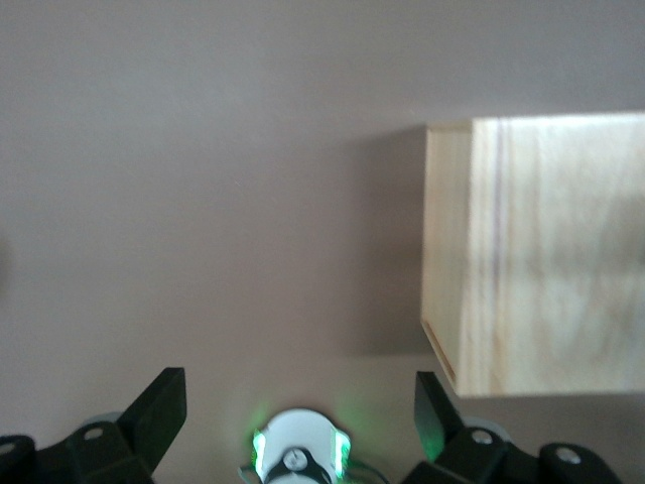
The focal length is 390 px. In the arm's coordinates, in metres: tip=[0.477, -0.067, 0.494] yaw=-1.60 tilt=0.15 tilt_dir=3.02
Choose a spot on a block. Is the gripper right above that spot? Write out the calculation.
Block: at (534, 289)
Where the gripper would land: (323, 211)
Error right in the picture: about 0.254 m
Error up in the picture: about -0.065 m
Picture right, in the arm's axes = (cos(yaw), sin(yaw)) = (cos(-1.60), sin(-1.60)) = (-0.029, -1.000)
Picture up, in the arm's axes = (-sin(yaw), cos(yaw)) = (1.000, -0.029)
Move = error right * picture right + error up * picture up = 0.254 * (-0.029, -1.000) + (-0.065) * (1.000, -0.029) = (-0.072, -0.252) m
Goal = tip + move = (0.477, -0.067) + (-0.072, -0.252) = (0.405, -0.319) m
Length of the move = sqrt((-0.072)^2 + (-0.252)^2) = 0.262 m
Lined up (within 0.02 m)? 0.262 >= 0.02, so no
